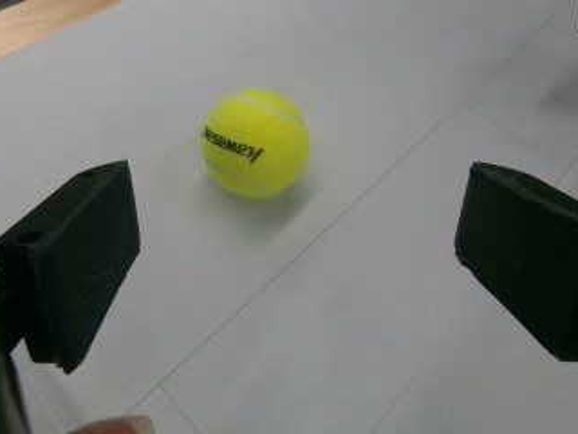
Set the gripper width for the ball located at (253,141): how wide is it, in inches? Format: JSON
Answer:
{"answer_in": 2.5}
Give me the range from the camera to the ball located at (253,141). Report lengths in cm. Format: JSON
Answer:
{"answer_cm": 21.4}
